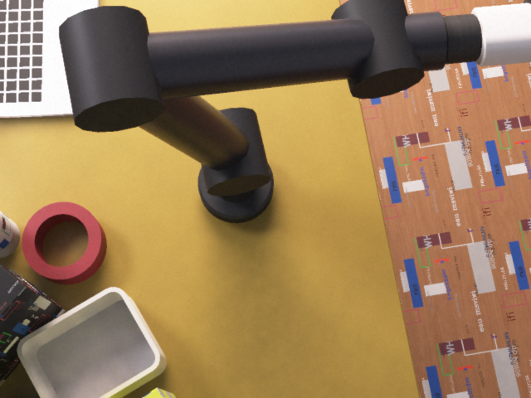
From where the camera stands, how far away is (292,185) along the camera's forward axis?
1379 millimetres

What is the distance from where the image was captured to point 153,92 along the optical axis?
2.768ft

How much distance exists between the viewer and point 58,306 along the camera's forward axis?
4.239 feet

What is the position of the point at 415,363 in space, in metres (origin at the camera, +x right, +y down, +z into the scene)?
(0.327, 0.359, 2.032)

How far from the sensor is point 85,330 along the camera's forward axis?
4.347 feet

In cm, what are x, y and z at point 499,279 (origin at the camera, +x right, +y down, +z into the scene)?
(52.2, 17.8, 207.7)

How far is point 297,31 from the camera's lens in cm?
94.9

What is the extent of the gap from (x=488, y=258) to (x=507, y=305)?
0.112 m

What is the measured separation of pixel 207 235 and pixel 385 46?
479 millimetres

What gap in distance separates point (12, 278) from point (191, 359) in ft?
1.018

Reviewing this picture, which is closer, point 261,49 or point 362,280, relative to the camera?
point 261,49

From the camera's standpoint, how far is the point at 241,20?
56.81 inches

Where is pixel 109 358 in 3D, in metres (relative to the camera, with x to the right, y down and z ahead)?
(-0.221, 0.225, 1.315)

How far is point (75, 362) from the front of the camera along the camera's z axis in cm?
131.4

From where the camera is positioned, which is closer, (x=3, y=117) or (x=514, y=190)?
(x=3, y=117)

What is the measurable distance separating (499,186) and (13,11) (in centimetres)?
118.4

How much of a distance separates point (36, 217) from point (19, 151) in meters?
0.130

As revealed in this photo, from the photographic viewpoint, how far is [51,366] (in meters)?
1.313

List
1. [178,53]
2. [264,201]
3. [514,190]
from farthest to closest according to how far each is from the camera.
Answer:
1. [514,190]
2. [264,201]
3. [178,53]

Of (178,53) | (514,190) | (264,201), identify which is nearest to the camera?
(178,53)

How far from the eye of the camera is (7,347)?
1.212 meters

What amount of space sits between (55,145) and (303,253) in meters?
0.404
